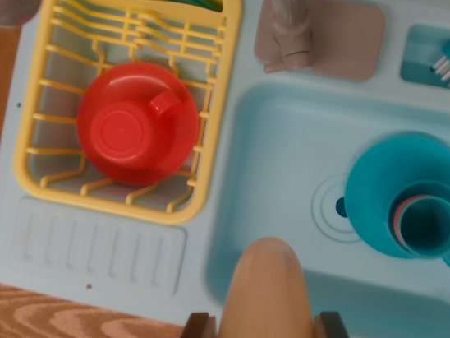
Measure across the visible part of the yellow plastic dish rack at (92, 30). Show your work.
True size ≈ 14.2 cm
Edges: (31, 70), (222, 107)
Apparent size = √((222 - 31)² + (107 - 70)²) = 195 px
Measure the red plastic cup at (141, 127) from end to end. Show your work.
True size ≈ 9.9 cm
Edges: (95, 80), (180, 166)
Apparent size = √((180 - 95)² + (166 - 80)²) = 121 px
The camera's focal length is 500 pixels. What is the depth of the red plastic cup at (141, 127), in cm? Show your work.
Distance from the camera = focal length · true size / apparent size = 500 · 9.9 / 121 = 40.9 cm
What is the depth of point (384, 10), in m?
0.354
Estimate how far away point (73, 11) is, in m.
0.384
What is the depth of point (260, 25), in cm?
34.2
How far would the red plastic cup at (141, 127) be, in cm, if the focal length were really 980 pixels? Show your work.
Distance from the camera = focal length · true size / apparent size = 980 · 9.9 / 121 = 80.2 cm
